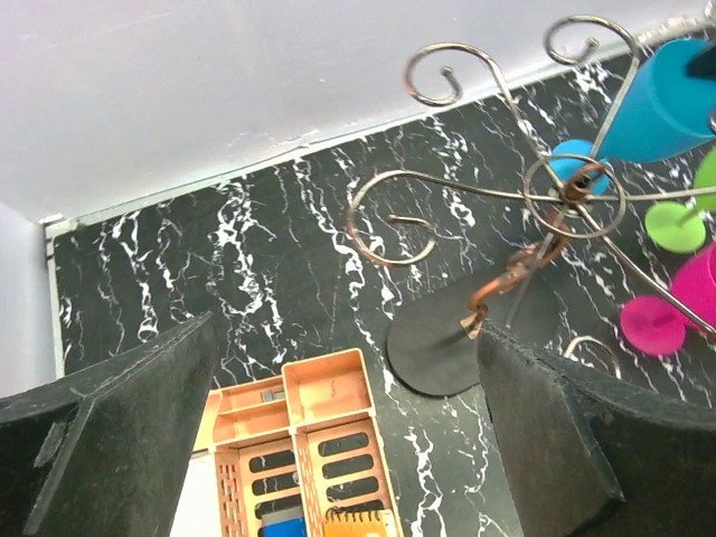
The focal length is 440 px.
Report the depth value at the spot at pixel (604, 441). 7.4 centimetres
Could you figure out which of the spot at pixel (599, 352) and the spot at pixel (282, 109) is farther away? The spot at pixel (282, 109)
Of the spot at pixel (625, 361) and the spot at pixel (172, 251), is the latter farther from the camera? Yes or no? Yes
